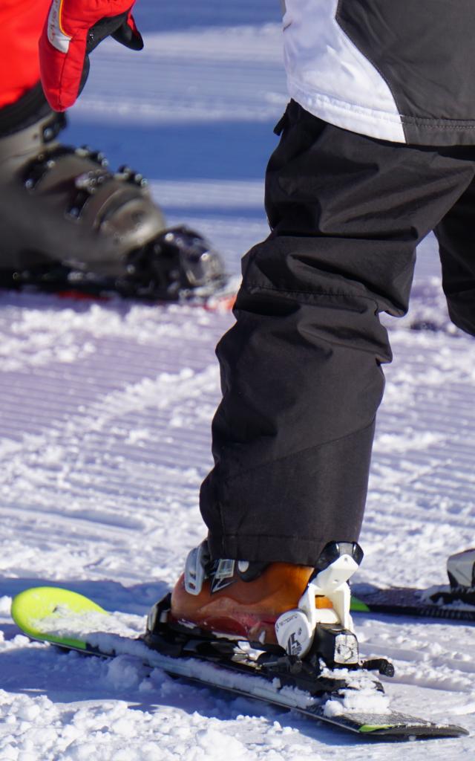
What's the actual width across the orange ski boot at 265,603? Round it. 0.1m.
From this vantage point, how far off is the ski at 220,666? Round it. 2.2m.
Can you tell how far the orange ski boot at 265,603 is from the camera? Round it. 2.1m.
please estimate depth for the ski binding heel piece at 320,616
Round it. 2.1m.
